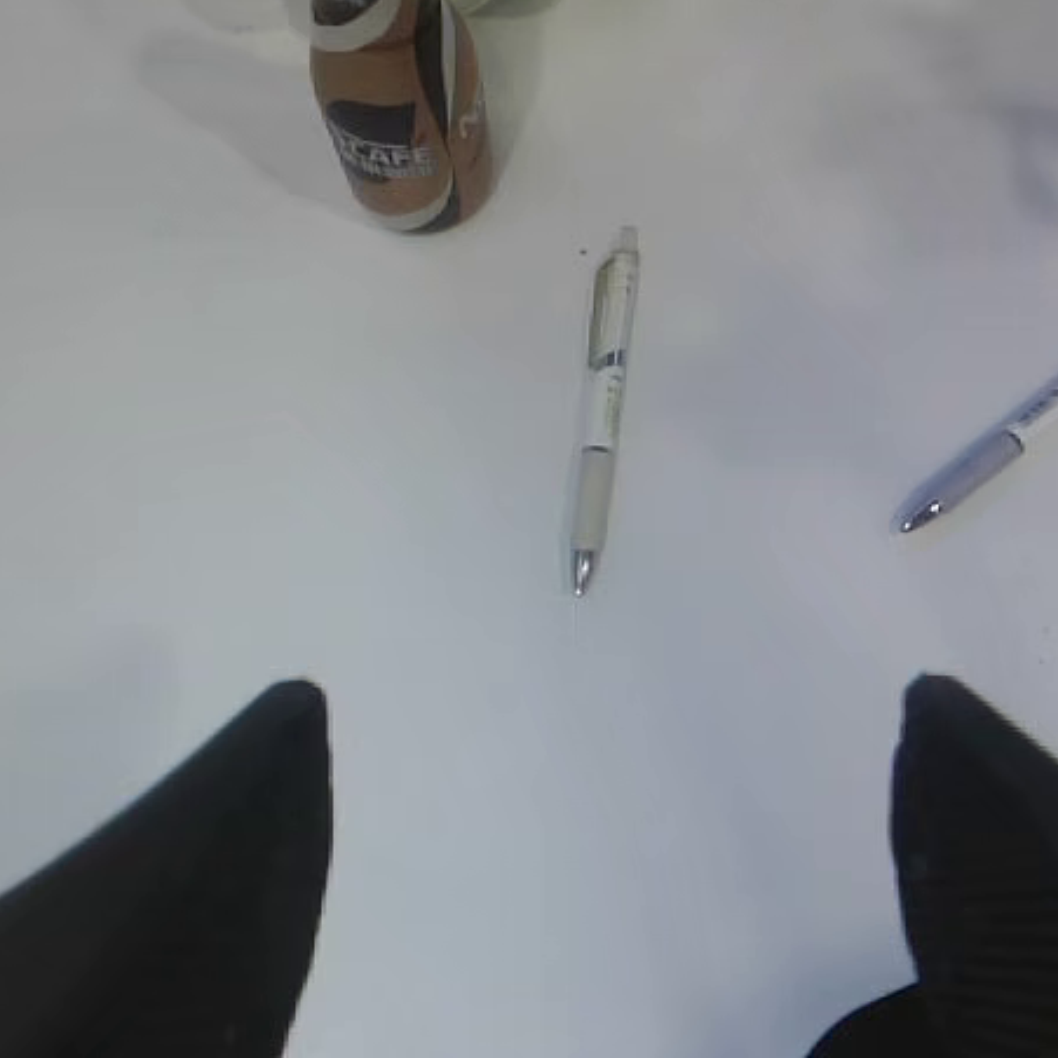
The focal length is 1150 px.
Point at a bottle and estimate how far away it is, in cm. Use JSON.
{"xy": [397, 83], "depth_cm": 37.1}
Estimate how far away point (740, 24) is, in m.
0.49
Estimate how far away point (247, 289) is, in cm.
45.1
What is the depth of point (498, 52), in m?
0.48
